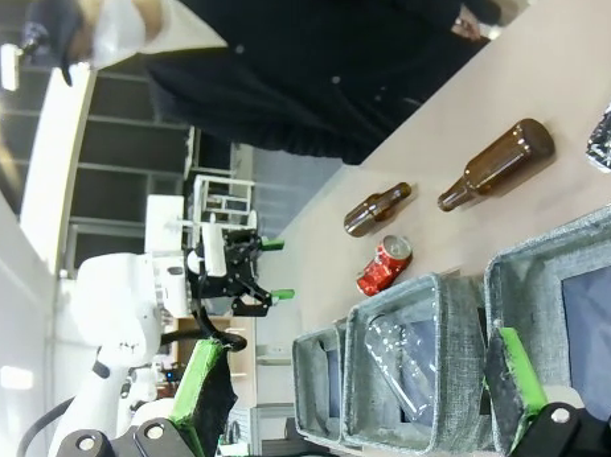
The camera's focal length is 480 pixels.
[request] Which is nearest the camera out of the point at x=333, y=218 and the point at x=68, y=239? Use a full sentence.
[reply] Of the point at x=333, y=218 and the point at x=68, y=239, the lower depth value goes to the point at x=333, y=218.
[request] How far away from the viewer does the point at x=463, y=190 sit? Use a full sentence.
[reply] The distance between the lens and the point at x=463, y=190 is 23.6 inches.
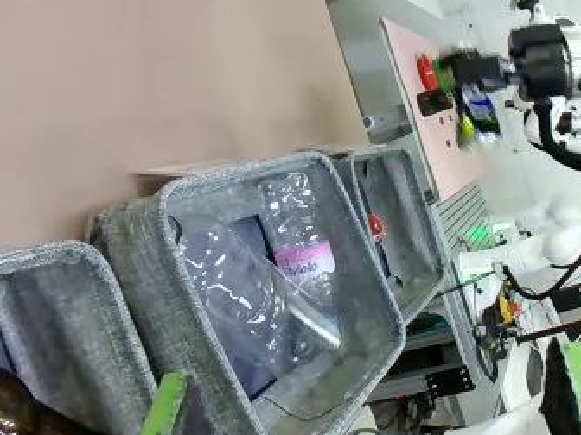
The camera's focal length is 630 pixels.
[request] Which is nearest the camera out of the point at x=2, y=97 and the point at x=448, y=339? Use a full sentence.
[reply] Of the point at x=2, y=97 and the point at x=448, y=339, the lower depth value goes to the point at x=2, y=97.
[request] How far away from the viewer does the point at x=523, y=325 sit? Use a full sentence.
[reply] The distance between the lens and the point at x=523, y=325 is 105.1 inches.
